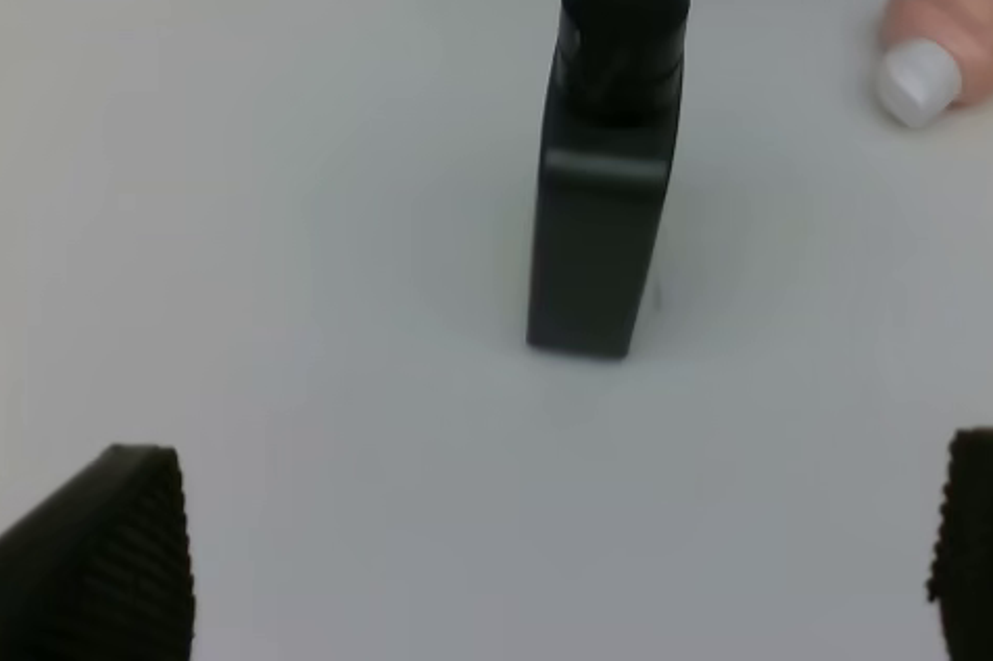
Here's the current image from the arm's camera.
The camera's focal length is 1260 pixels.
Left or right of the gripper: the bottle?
right
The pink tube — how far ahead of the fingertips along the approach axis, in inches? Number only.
13.6
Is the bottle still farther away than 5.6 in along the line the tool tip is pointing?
Yes
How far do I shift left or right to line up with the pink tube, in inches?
right 6.5
